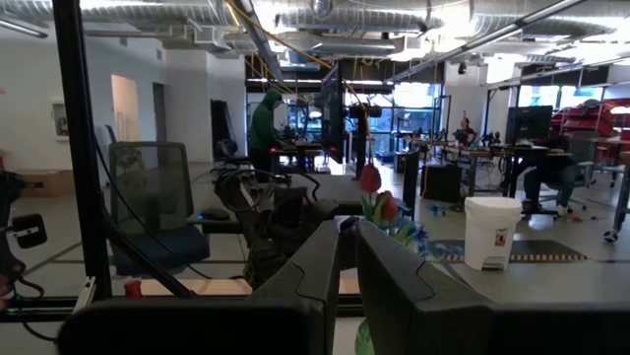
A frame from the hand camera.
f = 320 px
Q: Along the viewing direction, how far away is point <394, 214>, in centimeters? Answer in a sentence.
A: In camera coordinates, point <394, 214> has a depth of 52.5 centimeters.
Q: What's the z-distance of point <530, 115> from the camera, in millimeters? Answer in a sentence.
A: The distance between the lens and point <530, 115> is 4398 millimeters.
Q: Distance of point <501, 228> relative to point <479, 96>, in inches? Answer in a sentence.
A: The actual distance between point <479, 96> and point <501, 228> is close to 154.5 inches.
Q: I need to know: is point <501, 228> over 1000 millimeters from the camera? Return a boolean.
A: true
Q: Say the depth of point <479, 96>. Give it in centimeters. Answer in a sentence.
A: Along the camera's viewing axis, point <479, 96> is 590.9 centimeters out.
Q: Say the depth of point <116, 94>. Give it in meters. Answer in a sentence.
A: Relative to the camera, point <116, 94> sits at a depth of 5.099 meters.
